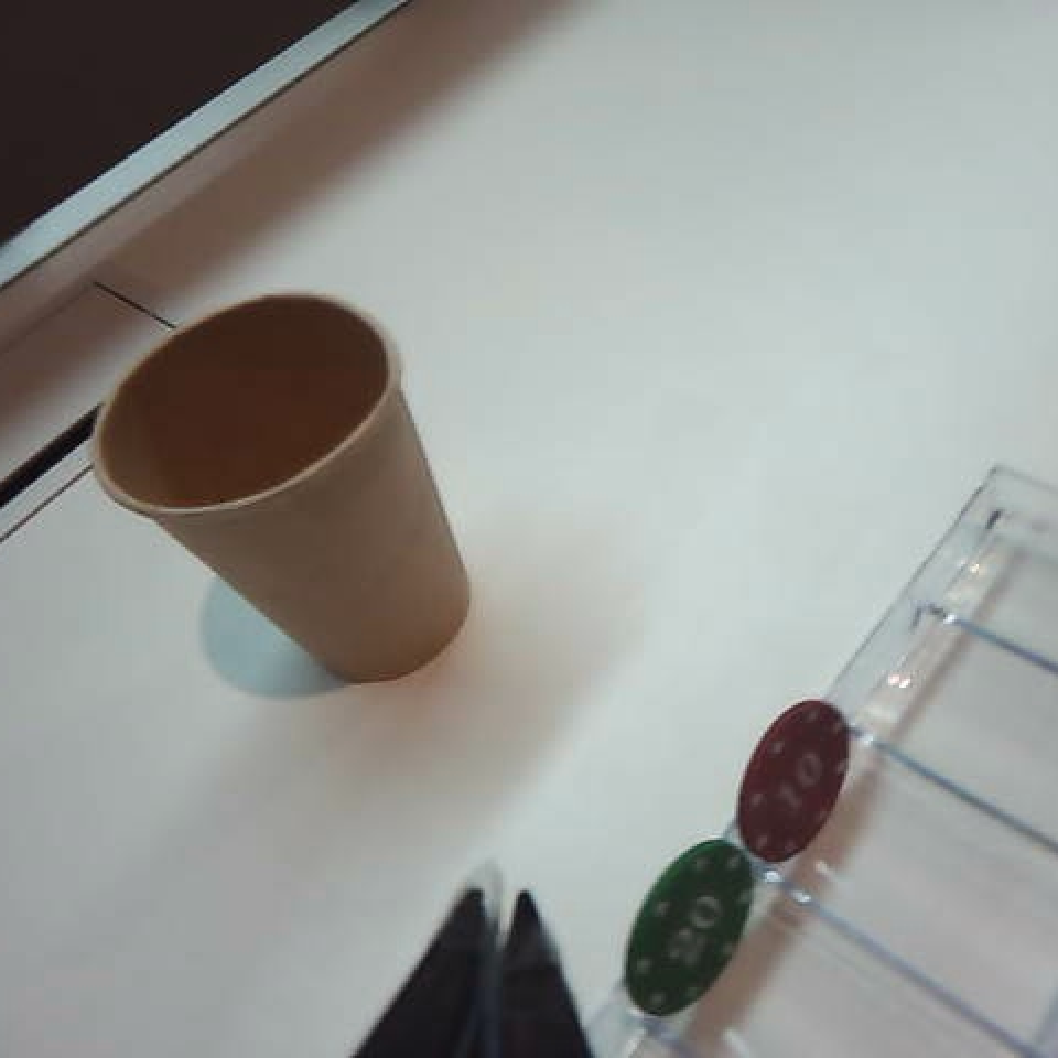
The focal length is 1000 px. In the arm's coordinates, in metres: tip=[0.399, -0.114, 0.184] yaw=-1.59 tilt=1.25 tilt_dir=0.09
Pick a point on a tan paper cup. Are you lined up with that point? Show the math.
Tan paper cup: pixel (298, 497)
Spot straight below the gripper: below the picture
Offset right in the picture ≈ -0.073 m
Offset up in the picture ≈ 0.116 m
Picture right, in the arm's axes = (cos(yaw), sin(yaw)) = (cos(-1.59), sin(-1.59)) = (-0.019, -1.000)
Picture up, in the arm's axes = (-sin(yaw), cos(yaw)) = (1.000, -0.019)
Move = offset right × picture right + offset up × picture up = -0.073 × (-0.019, -1.000) + 0.116 × (1.000, -0.019) = (0.117, 0.071) m
Goal = tip + move = (0.399, -0.114) + (0.117, 0.071) = (0.516, -0.043) m
Length of the move = √(0.117² + 0.071²) = 0.137 m
Lined up (within 0.02 m)? 0.137 ≥ 0.02, so no
